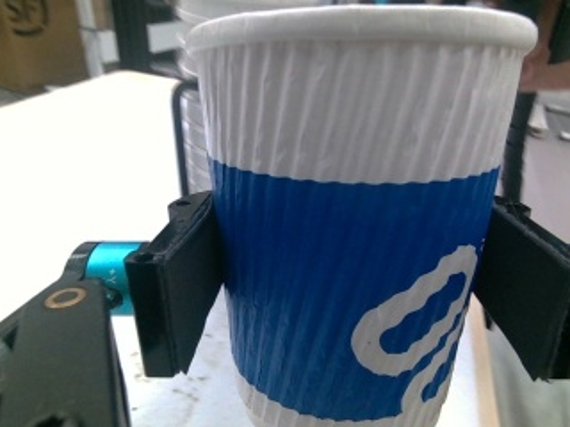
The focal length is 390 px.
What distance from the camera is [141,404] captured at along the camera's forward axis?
0.192 m

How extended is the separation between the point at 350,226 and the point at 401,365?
0.108 ft

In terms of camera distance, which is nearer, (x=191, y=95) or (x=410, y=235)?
(x=410, y=235)

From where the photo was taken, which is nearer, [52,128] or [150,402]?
[150,402]

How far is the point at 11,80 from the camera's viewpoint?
223.3 centimetres

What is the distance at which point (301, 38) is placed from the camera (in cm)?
5.2

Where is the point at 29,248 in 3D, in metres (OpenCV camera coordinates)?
(-0.177, 0.024, 0.278)

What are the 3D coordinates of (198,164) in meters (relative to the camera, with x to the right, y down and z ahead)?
(-0.053, -0.030, 0.242)

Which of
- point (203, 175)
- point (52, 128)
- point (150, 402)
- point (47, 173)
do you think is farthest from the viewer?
point (52, 128)

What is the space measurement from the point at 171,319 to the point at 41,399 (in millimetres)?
27

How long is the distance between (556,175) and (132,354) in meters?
2.325

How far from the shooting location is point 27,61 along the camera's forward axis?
2.184 m

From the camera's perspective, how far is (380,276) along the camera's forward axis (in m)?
0.065

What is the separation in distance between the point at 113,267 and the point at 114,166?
13.10 inches

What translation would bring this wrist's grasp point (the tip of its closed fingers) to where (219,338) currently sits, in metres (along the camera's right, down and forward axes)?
(-0.054, 0.065, 0.113)

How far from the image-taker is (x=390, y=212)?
0.202 ft

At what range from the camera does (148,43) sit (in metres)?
1.333

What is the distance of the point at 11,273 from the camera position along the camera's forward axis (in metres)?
0.258

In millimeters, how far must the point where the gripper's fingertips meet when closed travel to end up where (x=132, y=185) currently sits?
290

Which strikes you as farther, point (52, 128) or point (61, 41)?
point (61, 41)

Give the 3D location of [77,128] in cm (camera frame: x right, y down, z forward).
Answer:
(-23.2, -9.5, 44.7)

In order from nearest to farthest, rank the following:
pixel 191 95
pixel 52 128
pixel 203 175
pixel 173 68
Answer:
pixel 191 95
pixel 203 175
pixel 52 128
pixel 173 68

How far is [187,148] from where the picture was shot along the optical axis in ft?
0.785

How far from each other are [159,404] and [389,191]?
0.596ft

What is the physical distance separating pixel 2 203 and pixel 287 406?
12.97 inches

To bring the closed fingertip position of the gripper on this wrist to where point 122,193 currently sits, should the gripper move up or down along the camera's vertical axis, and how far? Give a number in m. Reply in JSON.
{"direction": "up", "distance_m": 0.025}

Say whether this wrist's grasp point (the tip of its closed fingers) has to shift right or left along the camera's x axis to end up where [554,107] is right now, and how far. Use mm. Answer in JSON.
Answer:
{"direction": "right", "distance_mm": 2247}
